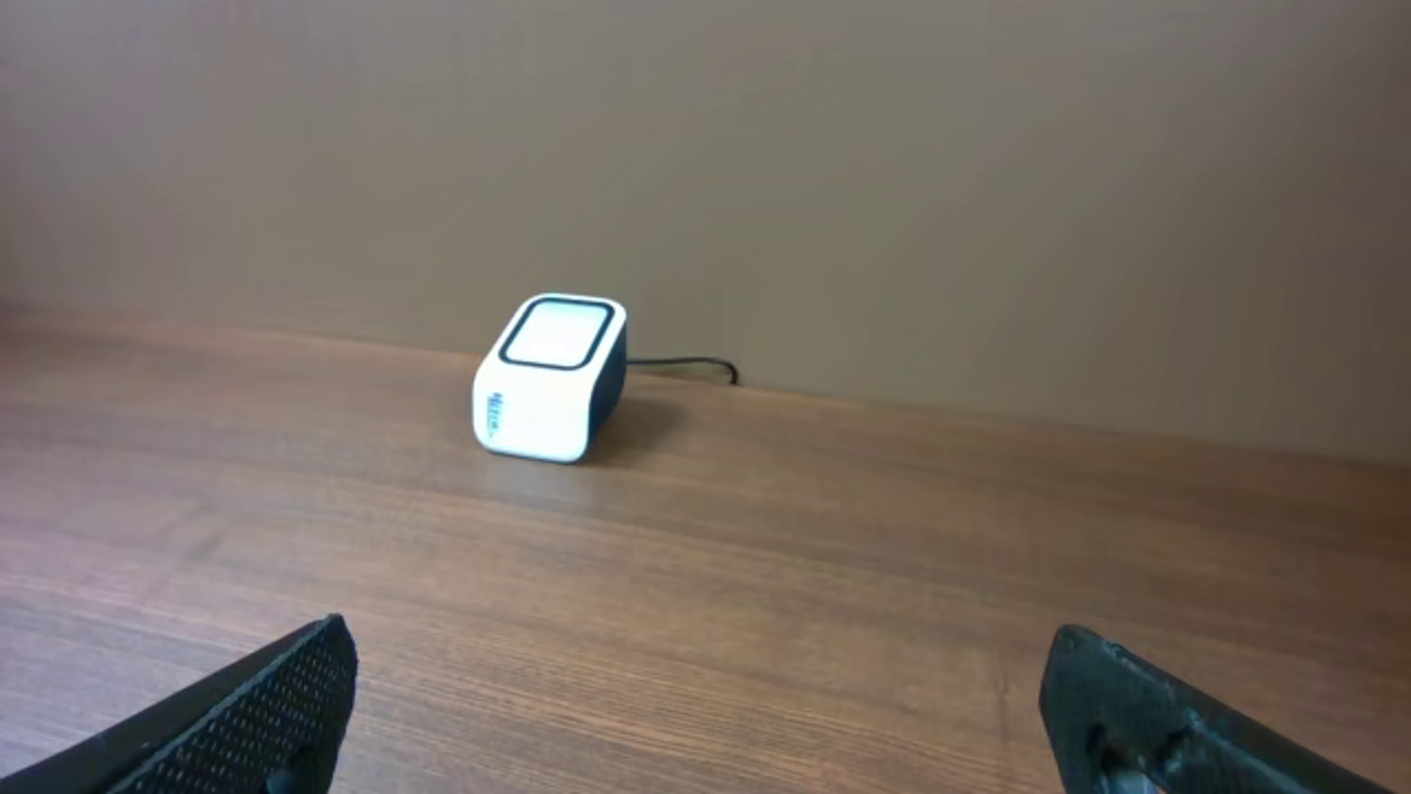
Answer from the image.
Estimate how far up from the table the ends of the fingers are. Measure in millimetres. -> I'd estimate 189 mm.
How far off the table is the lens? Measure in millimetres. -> It's 260 mm up.
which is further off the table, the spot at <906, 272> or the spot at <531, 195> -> The spot at <531, 195> is higher.
